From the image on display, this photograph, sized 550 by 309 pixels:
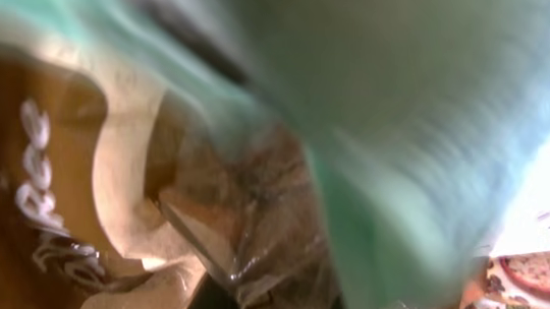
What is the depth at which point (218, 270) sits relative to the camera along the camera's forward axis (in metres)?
0.080

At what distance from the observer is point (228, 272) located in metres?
0.086

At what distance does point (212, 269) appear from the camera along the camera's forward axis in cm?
8.0

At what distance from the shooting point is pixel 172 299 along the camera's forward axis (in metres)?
0.138
